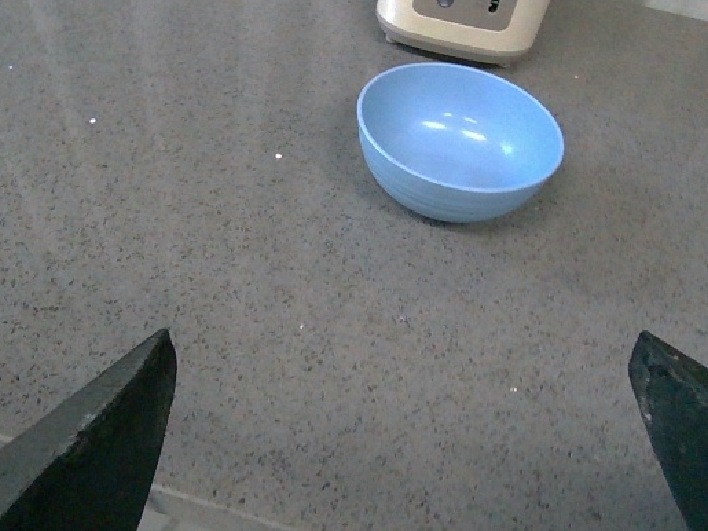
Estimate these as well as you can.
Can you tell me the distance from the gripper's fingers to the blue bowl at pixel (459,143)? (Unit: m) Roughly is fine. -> 0.32 m
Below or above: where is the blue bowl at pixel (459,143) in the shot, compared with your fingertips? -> above
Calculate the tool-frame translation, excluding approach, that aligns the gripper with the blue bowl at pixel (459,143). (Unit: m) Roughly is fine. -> 0.07 m to the right, 0.07 m down
